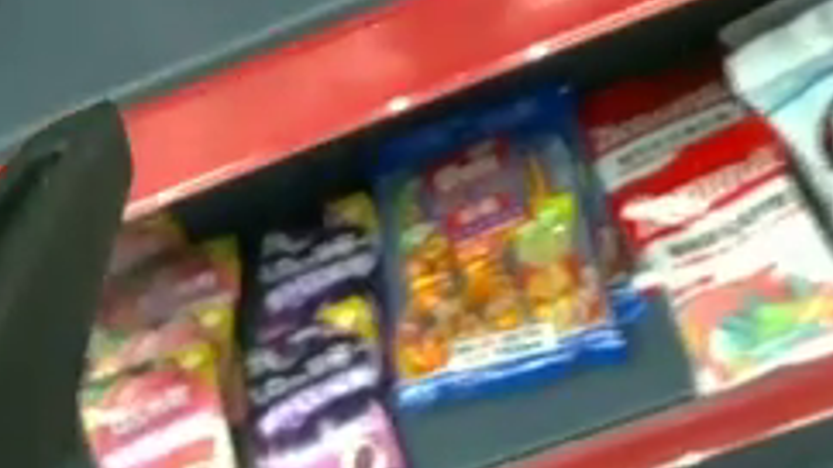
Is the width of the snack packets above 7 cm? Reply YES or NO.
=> YES
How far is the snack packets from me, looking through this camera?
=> 81.1 cm
